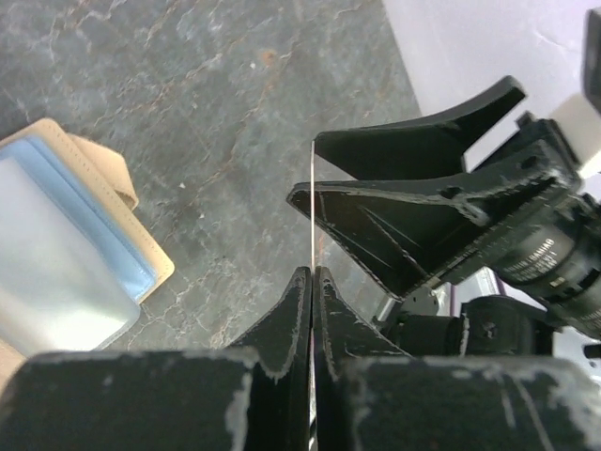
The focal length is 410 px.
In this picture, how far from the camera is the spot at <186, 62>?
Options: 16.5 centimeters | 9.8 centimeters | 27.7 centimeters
27.7 centimeters
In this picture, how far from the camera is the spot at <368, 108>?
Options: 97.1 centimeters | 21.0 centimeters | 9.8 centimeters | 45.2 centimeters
45.2 centimeters
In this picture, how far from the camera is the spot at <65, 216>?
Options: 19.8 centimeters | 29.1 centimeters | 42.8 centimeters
19.8 centimeters
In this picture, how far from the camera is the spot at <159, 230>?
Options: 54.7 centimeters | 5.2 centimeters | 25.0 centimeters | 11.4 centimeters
25.0 centimeters
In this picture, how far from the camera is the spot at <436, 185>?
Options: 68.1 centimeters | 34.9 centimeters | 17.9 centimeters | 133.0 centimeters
17.9 centimeters
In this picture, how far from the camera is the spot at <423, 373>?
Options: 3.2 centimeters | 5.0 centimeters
3.2 centimeters
